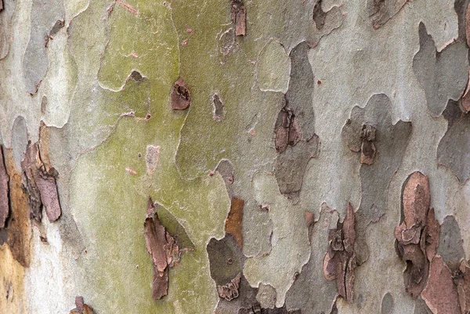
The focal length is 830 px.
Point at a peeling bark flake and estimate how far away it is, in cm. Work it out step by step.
Pixel: (417, 231)
Endpoints: (415, 296), (417, 172)
Size in pixels = √((417 − 415)² + (296 − 172)²) = 124 px
Real size ≈ 10.0 cm
Depth = focal length × real size ÷ size in pixels = 830 × 10.0 ÷ 124 = 66.9 cm
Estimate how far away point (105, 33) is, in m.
0.638
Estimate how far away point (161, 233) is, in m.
0.648
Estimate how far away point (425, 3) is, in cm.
65.2
